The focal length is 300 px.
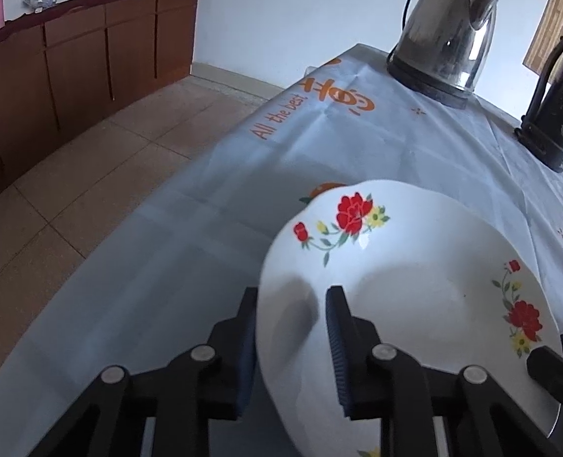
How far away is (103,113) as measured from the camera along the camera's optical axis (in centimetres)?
154.9

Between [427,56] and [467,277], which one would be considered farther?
[427,56]

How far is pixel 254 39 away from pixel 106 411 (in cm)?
217.8

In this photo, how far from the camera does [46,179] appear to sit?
120.0 cm

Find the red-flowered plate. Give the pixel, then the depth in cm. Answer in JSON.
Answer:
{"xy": [427, 292], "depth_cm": 15.7}

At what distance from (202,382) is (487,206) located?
0.907 feet

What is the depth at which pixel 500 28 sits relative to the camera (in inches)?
40.82

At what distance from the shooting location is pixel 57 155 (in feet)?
4.329

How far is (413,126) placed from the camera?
12.18 inches

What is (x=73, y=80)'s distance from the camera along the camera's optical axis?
121.5cm

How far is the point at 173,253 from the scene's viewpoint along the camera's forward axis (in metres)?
0.149

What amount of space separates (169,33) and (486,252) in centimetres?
221.1

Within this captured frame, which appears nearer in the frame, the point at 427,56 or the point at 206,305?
the point at 206,305

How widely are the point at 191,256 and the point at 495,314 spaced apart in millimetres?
181

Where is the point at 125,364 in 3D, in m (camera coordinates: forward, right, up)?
(0.108, -0.067, -0.058)

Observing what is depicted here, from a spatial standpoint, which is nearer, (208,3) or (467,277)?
(467,277)

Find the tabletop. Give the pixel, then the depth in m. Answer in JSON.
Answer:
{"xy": [215, 237], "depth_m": 0.161}

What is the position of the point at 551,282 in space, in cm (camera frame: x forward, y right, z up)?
(18.6, 24.0, -5.1)

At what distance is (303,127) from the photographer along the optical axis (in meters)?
0.254
